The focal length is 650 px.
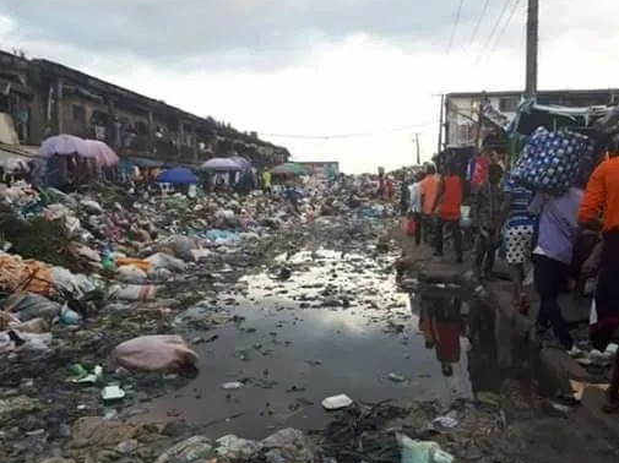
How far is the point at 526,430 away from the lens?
4.12 meters

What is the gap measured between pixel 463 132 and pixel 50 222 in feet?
58.7

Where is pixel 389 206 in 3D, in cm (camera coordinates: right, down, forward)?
(382, -120, 3135)

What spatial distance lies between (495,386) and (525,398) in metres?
0.44

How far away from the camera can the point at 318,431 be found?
14.2 ft

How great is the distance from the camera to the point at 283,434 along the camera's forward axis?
162 inches

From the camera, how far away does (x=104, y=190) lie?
60.6ft

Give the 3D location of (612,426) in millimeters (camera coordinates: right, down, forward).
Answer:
(1824, 1178, 3913)

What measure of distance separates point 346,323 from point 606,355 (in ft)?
10.1

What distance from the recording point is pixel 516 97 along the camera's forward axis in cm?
2779

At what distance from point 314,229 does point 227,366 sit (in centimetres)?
1551

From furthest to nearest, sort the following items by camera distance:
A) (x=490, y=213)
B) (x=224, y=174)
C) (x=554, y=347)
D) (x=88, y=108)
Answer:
(x=224, y=174) → (x=88, y=108) → (x=490, y=213) → (x=554, y=347)

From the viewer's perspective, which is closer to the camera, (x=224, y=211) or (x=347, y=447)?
(x=347, y=447)

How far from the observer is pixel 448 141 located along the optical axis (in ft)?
80.8

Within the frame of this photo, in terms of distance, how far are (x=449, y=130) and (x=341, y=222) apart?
657 cm

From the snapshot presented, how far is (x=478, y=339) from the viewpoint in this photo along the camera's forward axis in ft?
22.6

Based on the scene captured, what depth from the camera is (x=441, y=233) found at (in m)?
12.4

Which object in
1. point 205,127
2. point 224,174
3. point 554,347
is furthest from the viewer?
point 205,127

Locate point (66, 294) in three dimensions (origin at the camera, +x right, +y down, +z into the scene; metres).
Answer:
(-3.10, 0.81, 8.37)

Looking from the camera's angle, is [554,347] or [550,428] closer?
[550,428]

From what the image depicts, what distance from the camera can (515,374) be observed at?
219 inches

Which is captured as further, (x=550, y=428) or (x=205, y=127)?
(x=205, y=127)

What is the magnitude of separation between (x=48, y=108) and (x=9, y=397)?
18502 millimetres
